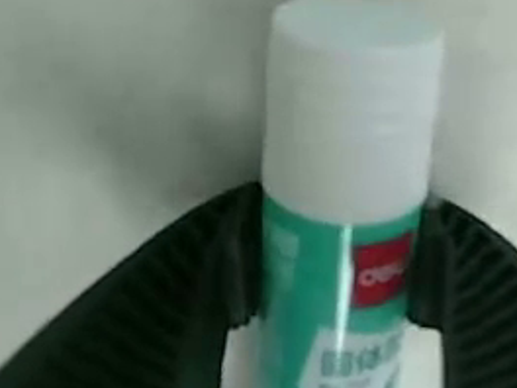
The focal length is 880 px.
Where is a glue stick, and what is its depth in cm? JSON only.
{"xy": [351, 91], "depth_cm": 10.7}
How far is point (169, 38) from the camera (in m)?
0.127
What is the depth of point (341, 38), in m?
0.107
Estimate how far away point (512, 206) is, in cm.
13.9
